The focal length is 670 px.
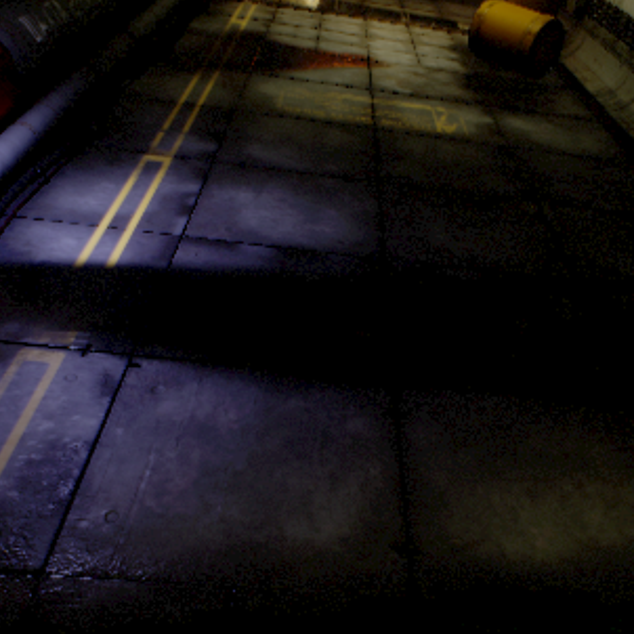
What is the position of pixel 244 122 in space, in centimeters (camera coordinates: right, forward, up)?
(-71, 743, 190)

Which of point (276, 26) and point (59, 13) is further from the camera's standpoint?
point (276, 26)

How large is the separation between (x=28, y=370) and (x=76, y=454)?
73 centimetres

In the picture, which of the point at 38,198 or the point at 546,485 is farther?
the point at 38,198

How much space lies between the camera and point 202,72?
8.78 meters

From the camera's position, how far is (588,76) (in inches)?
428

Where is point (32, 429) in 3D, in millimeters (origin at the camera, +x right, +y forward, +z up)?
(-1371, 3317, -577)

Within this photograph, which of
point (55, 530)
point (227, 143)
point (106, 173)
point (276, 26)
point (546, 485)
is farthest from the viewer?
point (276, 26)

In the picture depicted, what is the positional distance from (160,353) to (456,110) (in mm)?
6096

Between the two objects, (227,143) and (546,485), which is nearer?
(546,485)

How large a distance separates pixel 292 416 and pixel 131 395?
86cm

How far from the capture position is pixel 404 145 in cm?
740

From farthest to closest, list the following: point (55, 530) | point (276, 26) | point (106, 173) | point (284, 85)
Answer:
point (276, 26) → point (284, 85) → point (106, 173) → point (55, 530)

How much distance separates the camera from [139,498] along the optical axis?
2.99 metres

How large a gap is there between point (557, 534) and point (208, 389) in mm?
1962

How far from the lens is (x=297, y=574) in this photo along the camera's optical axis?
8.86ft

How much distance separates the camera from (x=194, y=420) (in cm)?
347

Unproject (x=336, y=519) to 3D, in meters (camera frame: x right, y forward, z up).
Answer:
(0.10, 2.97, -0.95)

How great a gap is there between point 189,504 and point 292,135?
5.04m

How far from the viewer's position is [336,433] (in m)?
3.48

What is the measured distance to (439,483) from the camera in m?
3.22

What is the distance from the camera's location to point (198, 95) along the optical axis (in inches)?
315

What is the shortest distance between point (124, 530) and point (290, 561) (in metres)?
0.73
